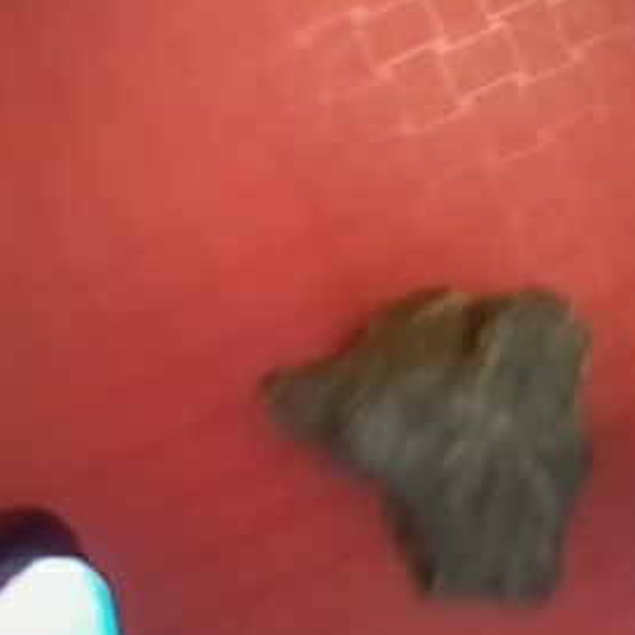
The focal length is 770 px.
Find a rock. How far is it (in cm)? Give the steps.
Pixel: (458, 435)
Edges: (311, 445), (589, 445)
Apparent span = 589 - 311 = 278 px
Real span ≈ 2.9 cm
Depth = focal length * real span / apparent span = 770 * 2.9 / 278 = 8.0 cm
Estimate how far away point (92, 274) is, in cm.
10.3
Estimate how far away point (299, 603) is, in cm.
10.7
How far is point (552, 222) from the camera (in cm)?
10.6
